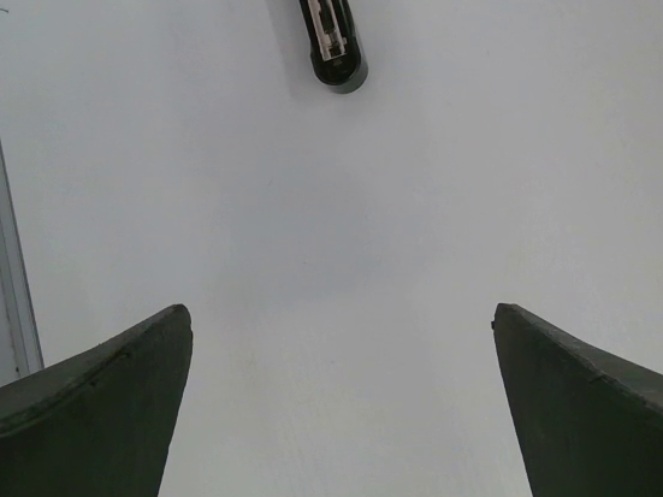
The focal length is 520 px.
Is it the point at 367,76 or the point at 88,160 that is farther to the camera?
the point at 88,160

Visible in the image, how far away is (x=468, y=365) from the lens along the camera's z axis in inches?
10.67

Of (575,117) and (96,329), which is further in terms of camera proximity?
(96,329)

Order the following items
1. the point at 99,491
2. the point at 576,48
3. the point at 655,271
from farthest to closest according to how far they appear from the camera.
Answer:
the point at 576,48
the point at 655,271
the point at 99,491

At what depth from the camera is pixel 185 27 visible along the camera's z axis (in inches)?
13.59

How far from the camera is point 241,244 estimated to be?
31.6cm

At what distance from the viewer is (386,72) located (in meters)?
0.303

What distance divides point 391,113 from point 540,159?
8.7 cm

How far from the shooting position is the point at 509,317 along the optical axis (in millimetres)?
135

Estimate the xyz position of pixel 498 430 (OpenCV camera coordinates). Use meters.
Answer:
(0.087, 0.094, 0.263)

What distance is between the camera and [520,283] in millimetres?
269

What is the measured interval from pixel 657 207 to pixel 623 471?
0.220m

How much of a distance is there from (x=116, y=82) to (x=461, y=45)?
227 millimetres

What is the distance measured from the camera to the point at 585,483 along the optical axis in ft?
0.299

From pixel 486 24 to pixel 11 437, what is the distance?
297mm

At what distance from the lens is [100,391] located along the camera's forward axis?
3.73 inches

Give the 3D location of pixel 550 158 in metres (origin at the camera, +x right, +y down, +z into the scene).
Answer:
(0.117, -0.048, 0.272)

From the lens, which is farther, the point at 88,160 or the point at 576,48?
the point at 88,160

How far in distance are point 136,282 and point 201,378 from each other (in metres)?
0.076

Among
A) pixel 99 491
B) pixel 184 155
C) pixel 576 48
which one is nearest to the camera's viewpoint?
pixel 99 491

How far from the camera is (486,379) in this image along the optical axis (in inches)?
10.54

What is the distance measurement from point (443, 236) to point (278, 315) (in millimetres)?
105

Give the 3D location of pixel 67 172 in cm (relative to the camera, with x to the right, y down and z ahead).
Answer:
(-17.8, -5.1, 35.8)
